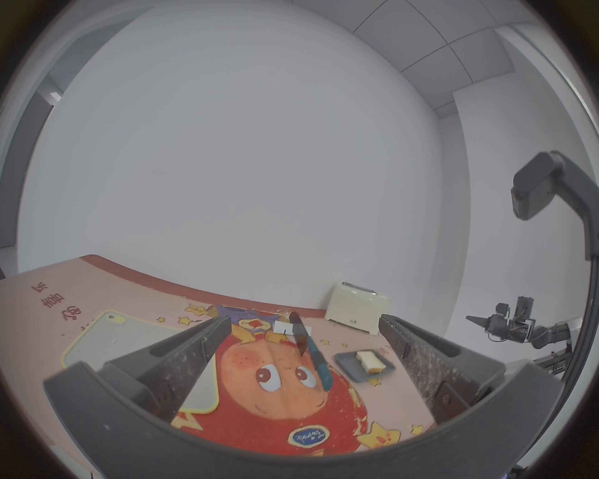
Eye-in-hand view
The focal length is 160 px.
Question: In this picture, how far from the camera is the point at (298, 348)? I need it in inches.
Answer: Roughly 14.9 in.

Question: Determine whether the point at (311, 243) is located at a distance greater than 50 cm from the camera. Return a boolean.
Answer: True

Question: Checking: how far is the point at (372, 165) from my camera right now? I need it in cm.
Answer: The point at (372, 165) sits about 79.9 cm away.

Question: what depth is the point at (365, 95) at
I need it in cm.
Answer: I'd say 77.4 cm.

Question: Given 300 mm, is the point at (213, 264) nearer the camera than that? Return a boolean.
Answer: False

